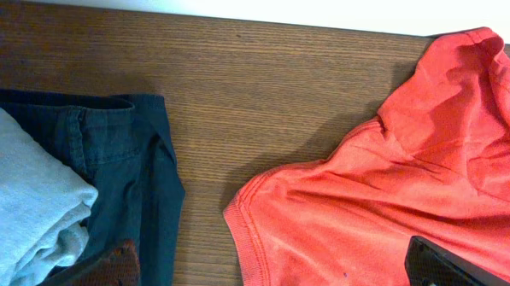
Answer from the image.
### is the folded grey garment @ [34, 213] left of the jaws
Yes.

### How far is the navy garment @ [137, 171] from where the fingertips are?
About 15.9 cm.

### Along the approach direction, how far is the folded grey garment @ [34, 213] past the fingertips?
About 5.0 cm.

